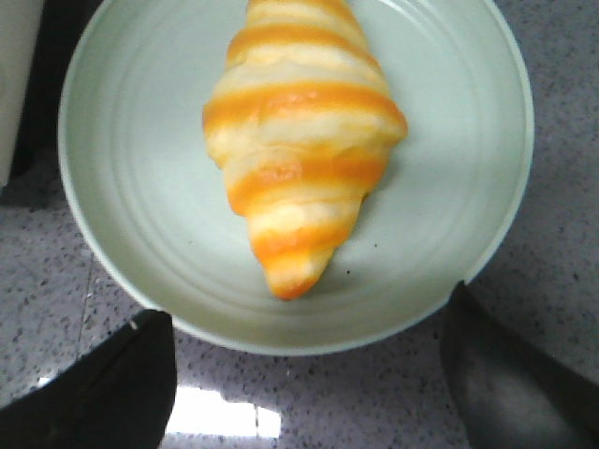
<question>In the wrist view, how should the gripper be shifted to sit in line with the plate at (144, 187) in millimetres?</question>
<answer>left 73 mm and up 8 mm</answer>
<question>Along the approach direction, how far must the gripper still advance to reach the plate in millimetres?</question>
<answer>102 mm</answer>
